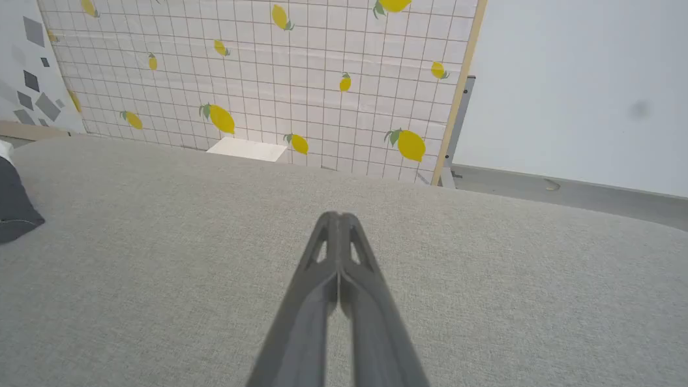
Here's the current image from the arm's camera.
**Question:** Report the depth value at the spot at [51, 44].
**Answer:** The spot at [51, 44] sits about 37.6in away.

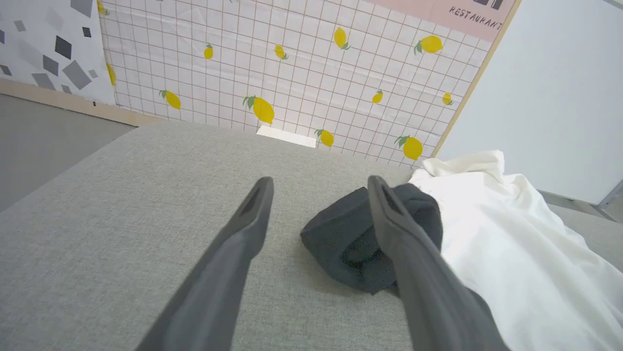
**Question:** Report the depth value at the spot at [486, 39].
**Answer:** The spot at [486, 39] sits about 28.6in away.

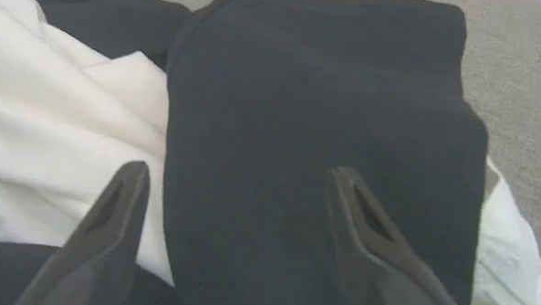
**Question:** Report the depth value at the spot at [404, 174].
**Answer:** The spot at [404, 174] sits about 5.9in away.

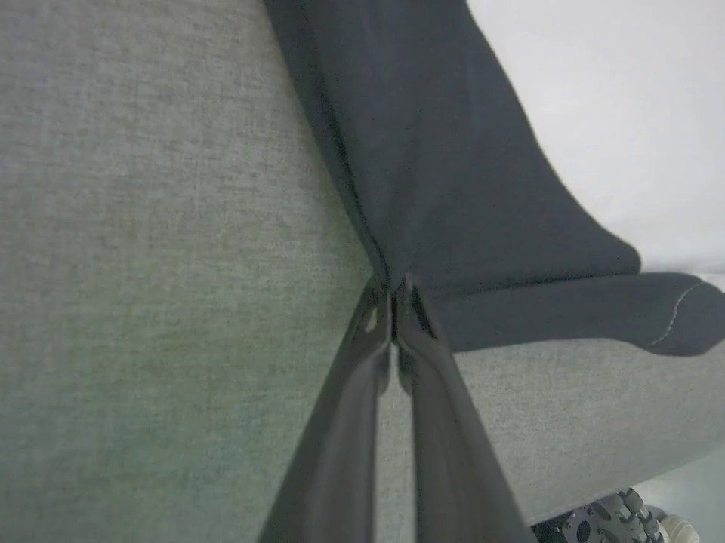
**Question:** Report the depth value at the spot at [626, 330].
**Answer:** The spot at [626, 330] sits about 6.7in away.

